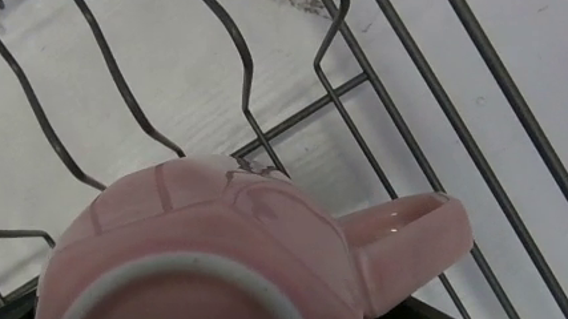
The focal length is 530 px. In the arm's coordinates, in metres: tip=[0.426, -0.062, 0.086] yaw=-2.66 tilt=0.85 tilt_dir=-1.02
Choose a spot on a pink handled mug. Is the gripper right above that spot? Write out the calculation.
Pink handled mug: at (210, 303)
Going straight down, the gripper lands at: (214, 287)
Error right in the image: about 0.005 m
Error up in the image: about 0.007 m (as if seen from straight overhead; perspective puts the point's pixel below the landing spot)
Image right, in the arm's axes = (cos(yaw), sin(yaw)) = (cos(-2.66), sin(-2.66)) = (-0.886, -0.463)
Image up, in the arm's axes = (-sin(yaw), cos(yaw)) = (0.463, -0.886)
Move = error right * image right + error up * image up = 0.005 * (-0.886, -0.463) + 0.007 * (0.463, -0.886) = (-0.001, -0.009) m
Target = tip + move = (0.426, -0.062) + (-0.001, -0.009) = (0.425, -0.071) m
Length of the move = sqrt((-0.001)^2 + (-0.009)^2) = 0.009 m
Lined up (within 0.02 m)? 0.009 < 0.02, so yes
